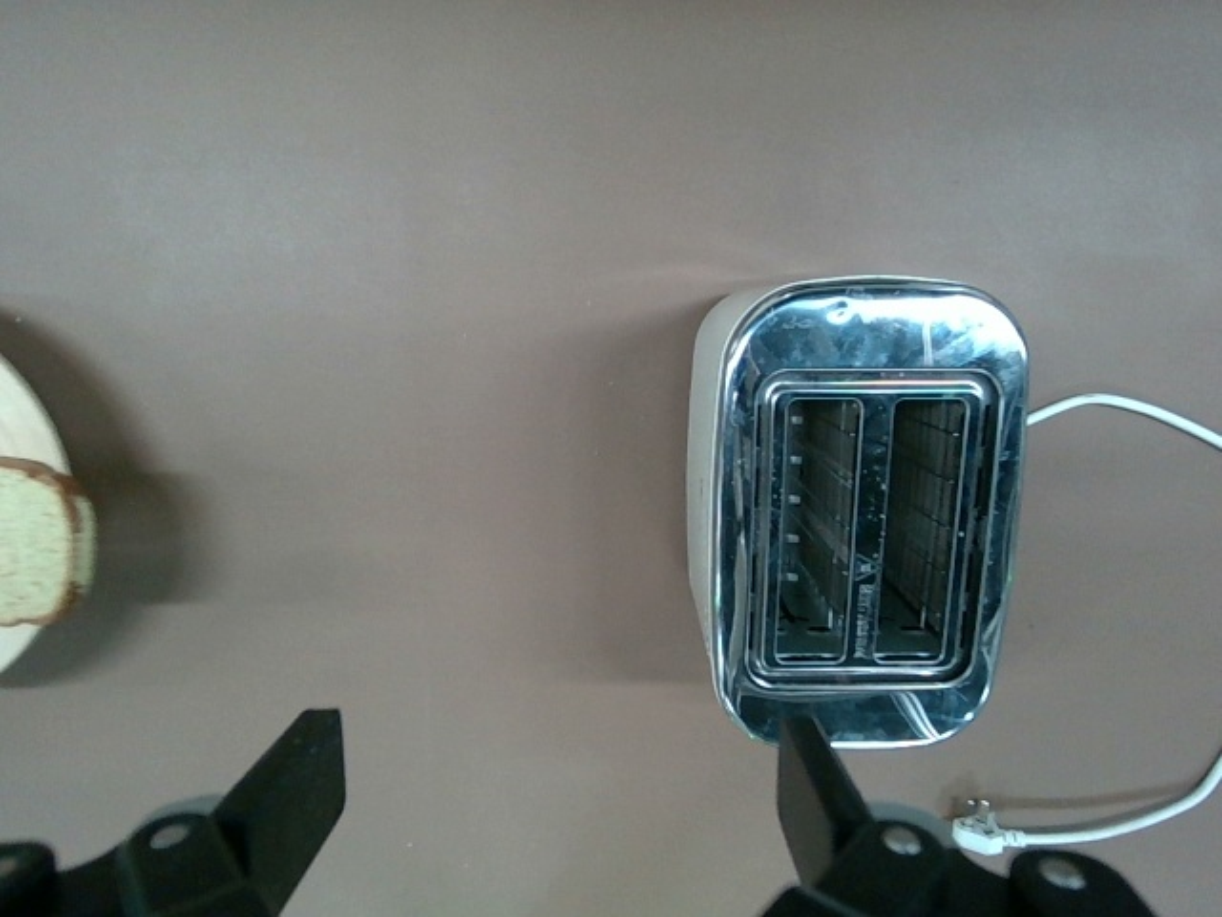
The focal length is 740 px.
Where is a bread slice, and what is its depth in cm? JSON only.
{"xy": [48, 530], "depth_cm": 51.1}
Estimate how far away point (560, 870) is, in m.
0.621
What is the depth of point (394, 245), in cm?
51.5
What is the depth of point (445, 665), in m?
0.582
